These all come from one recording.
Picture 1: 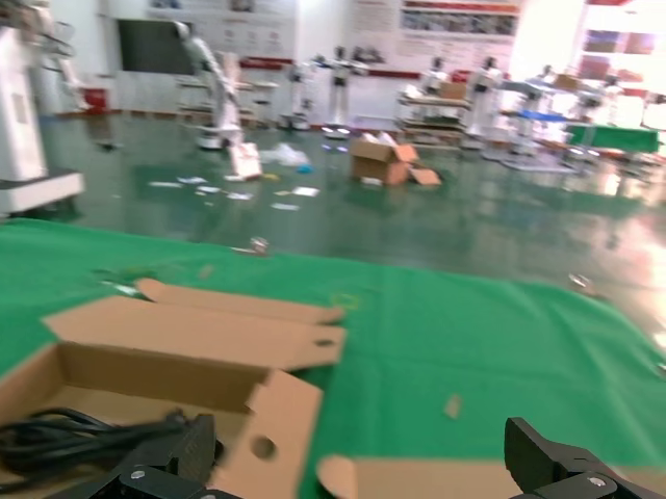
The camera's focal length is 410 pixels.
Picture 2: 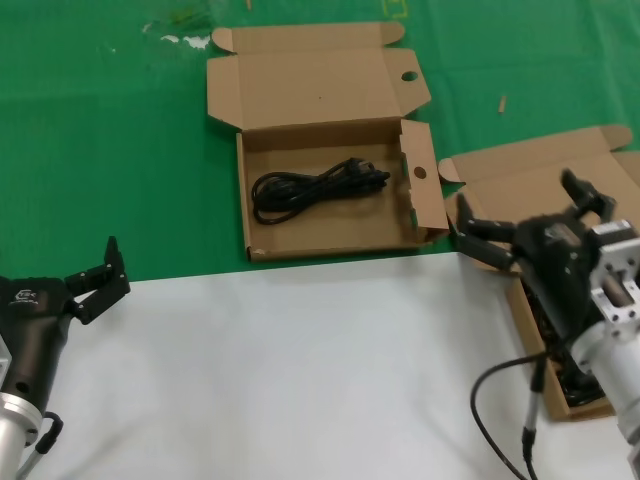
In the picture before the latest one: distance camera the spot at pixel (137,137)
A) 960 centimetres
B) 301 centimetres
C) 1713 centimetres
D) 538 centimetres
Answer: D
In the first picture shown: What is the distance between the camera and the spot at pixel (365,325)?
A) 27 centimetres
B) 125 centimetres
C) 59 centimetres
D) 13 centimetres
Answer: C
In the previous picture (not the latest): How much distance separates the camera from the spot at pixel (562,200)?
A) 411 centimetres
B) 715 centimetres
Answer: A
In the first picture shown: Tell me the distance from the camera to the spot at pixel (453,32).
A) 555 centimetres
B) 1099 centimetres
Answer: A
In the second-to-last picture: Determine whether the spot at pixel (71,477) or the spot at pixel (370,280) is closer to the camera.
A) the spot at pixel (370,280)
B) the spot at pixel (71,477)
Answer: B
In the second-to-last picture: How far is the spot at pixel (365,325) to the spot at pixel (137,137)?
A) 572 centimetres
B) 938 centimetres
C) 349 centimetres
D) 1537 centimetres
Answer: A
